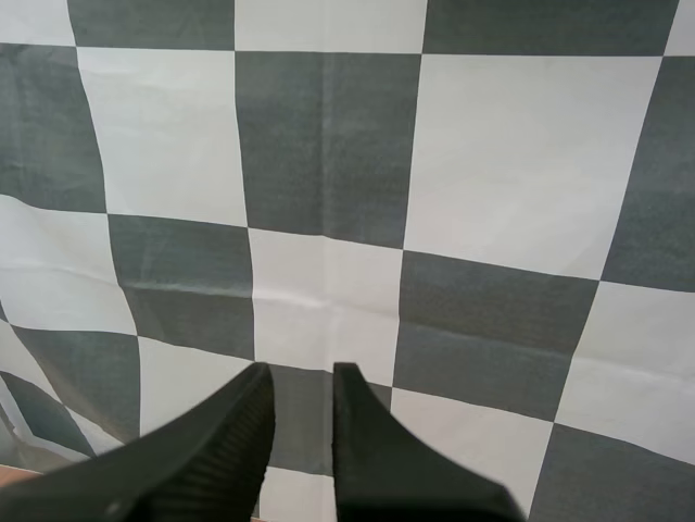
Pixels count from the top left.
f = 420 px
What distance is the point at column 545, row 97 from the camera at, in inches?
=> Around 11.8 in.
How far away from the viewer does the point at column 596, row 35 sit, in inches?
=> Estimated at 10.9 in.
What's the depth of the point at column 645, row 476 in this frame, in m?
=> The point at column 645, row 476 sits about 0.382 m away.
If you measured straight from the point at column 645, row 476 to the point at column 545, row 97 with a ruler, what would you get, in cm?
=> Looks like 35.0 cm.
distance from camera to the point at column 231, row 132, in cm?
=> Estimated at 37.8 cm.
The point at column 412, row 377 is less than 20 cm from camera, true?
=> no
